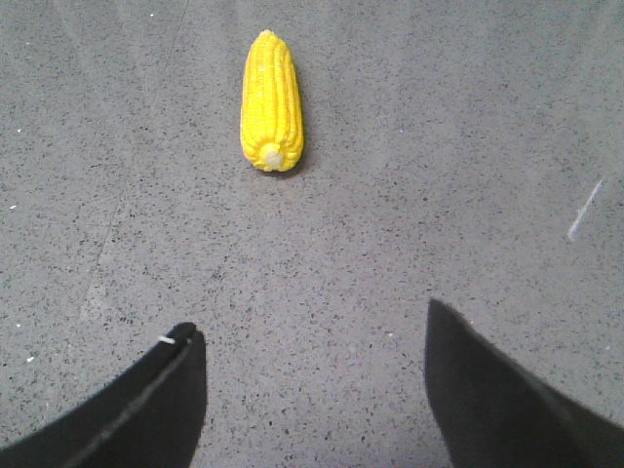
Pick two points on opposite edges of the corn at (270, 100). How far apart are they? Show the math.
Physical span ≈ 5.0 cm
Edges: (242, 100), (301, 100)
Span in pixels = 301 - 242 = 59 px
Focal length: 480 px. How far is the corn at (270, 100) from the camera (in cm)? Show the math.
Depth = focal length · physical span / span in pixels = 480 · 5.0 / 59 = 40.7 cm
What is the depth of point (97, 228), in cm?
35.6
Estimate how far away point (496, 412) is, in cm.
7.9
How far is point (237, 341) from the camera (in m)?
0.301
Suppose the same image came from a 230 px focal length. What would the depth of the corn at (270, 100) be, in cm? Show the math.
Depth = focal length · physical span / span in pixels = 230 · 5.0 / 59 = 19.5 cm
